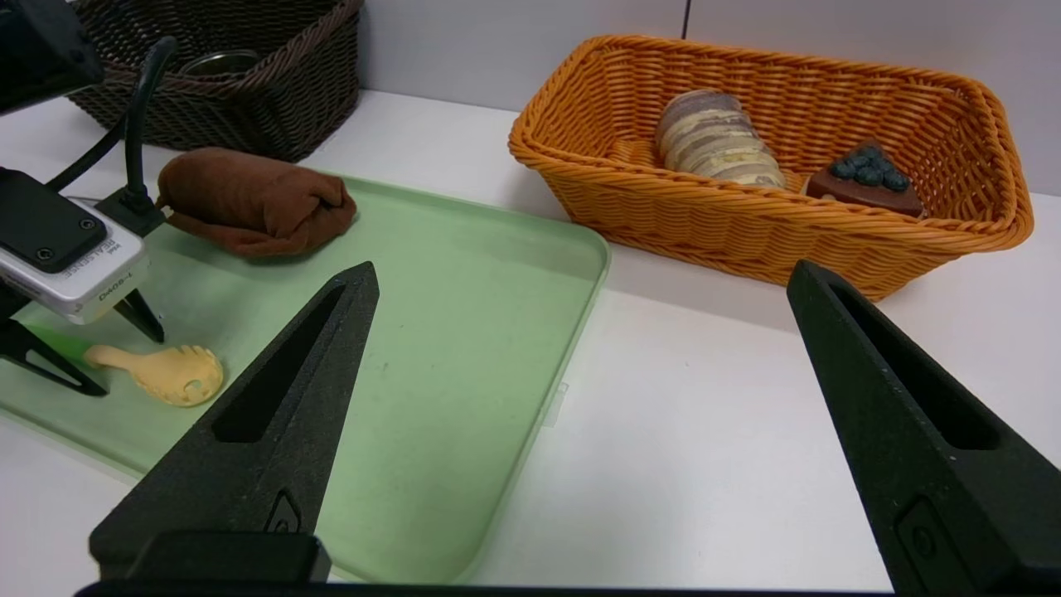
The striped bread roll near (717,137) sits 38.6 cm from the camera.
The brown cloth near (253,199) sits 37.3 cm from the camera.
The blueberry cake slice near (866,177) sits 34.3 cm from the camera.
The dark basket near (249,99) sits 42.1 cm from the camera.
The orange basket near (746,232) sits 33.2 cm from the camera.
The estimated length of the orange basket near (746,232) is 29.5 cm.
